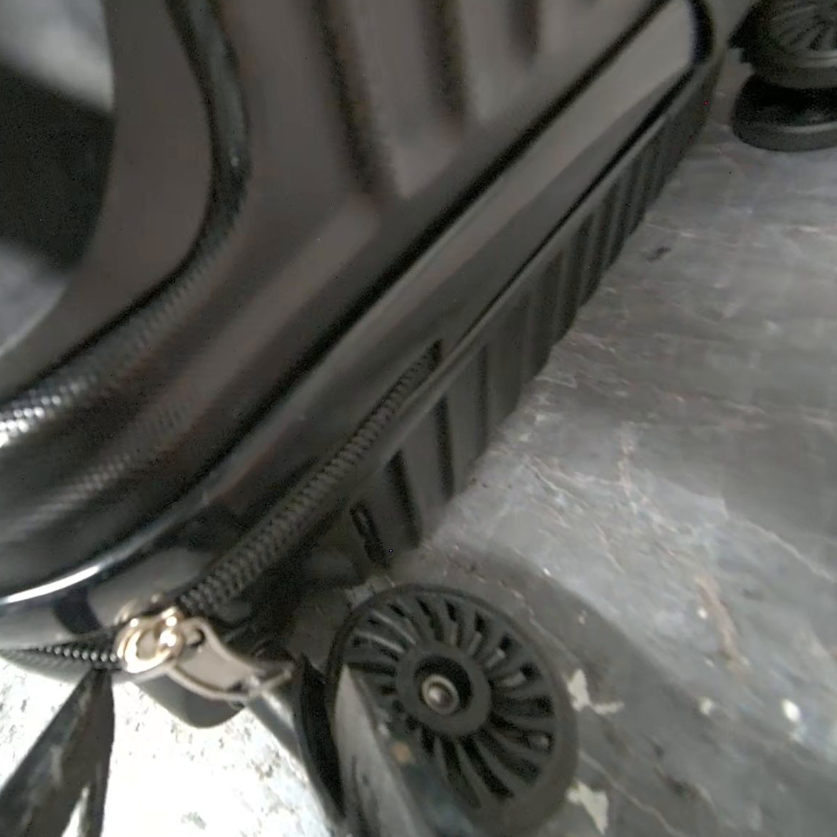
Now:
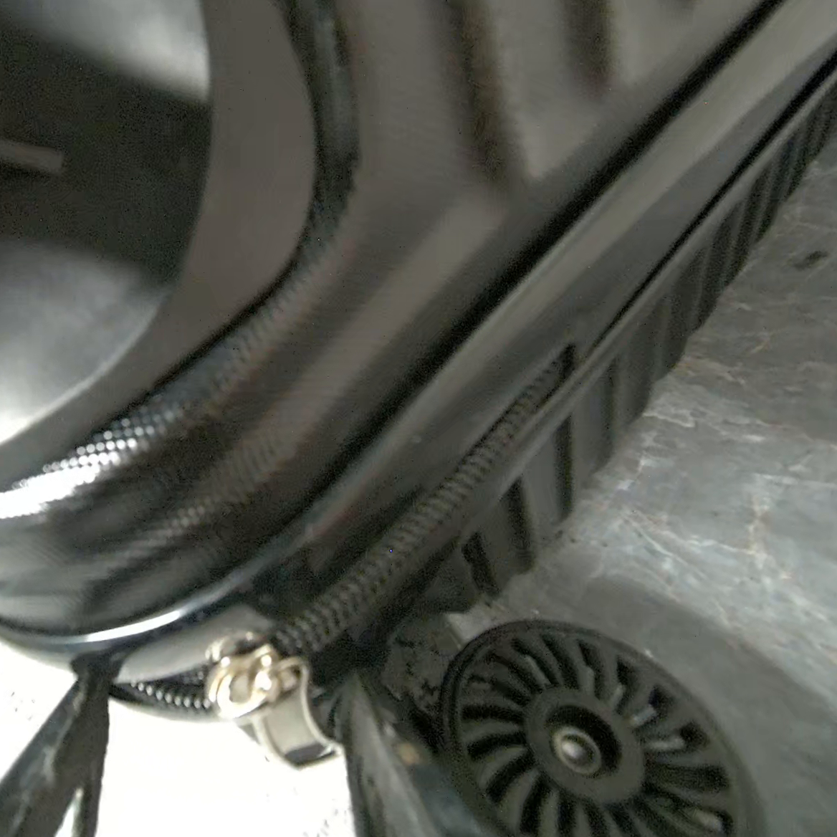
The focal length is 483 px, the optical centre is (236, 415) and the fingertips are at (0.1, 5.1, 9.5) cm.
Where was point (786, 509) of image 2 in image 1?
[645, 447]
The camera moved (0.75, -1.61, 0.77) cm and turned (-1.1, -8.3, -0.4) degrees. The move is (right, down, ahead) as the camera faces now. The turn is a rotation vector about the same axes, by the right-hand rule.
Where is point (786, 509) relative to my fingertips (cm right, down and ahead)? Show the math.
In image 1: (645, 447)
Lens distortion: small
Without the rotation = (645, 447) rotated by (1.1, 8.3, 0.4) degrees = (782, 445)
Disparity in y = 445 - 509 = -64 px
Pixels from centre = 445 - 415 = 30 px
Depth = (focal length * move down - pixels from centre * move ahead) / disparity = (483 * (-1.61) - 30 * 0.77) / (-64) = (-777.63 - 23.1) / (-64) = -800.73 / (-64) = 12.5 cm
Right of the camera = (x - centre x) * depth / focal length = (786 - 236) * 12.5 / 483 = 14.2 cm
Down from the camera = (y - centre y) * depth / focal length = (509 - 415) * 12.5 / 483 = 2.4 cm
Offset = (right, down, depth) - fingertips = (14.2, 2.4, 12.5) - (0.1, 5.1, 9.5) = (14.1, -2.7, 3.0) cm
Would closing now pinch that exact spot? no
